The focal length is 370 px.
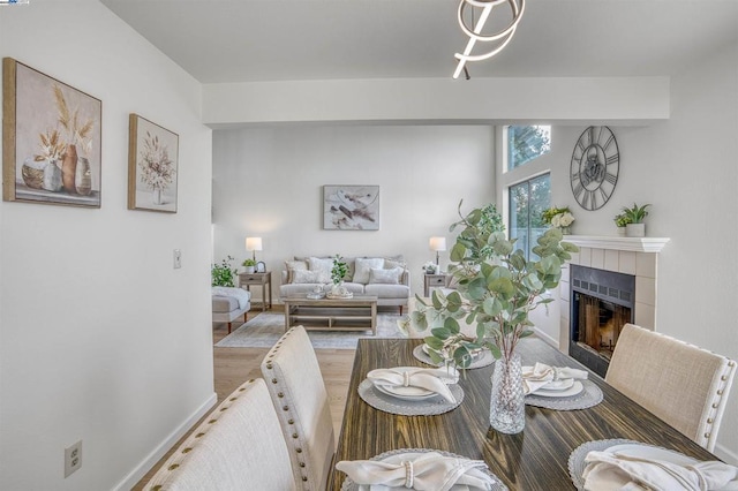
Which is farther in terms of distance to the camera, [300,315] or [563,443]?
[300,315]

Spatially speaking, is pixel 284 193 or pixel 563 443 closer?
pixel 563 443

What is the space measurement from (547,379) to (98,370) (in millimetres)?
1825

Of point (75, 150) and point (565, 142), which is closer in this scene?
point (75, 150)

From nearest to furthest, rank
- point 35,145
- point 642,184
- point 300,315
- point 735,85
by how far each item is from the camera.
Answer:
point 35,145, point 735,85, point 642,184, point 300,315

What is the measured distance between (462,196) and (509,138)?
45.0 inches

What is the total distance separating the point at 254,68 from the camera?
227 centimetres

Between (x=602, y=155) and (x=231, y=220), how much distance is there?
5.42 meters

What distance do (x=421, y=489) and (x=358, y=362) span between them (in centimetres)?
82

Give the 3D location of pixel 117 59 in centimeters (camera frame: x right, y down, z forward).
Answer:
(-119, -88, 175)

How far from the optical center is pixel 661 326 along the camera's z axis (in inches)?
98.4

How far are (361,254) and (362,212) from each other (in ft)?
2.31

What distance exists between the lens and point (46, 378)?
139 centimetres

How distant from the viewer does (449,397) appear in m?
1.10

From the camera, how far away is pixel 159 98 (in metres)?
2.08

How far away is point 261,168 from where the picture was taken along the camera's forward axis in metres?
6.34

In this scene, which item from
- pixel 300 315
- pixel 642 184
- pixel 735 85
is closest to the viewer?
pixel 735 85

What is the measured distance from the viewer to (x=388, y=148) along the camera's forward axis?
6.30 m

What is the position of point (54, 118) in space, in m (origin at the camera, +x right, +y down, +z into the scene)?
(-1.17, -0.48, 1.38)

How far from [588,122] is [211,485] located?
2815 millimetres

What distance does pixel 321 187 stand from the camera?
6.31 m

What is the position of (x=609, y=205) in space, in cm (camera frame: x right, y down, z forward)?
(200, -33, 309)

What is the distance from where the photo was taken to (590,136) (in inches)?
130
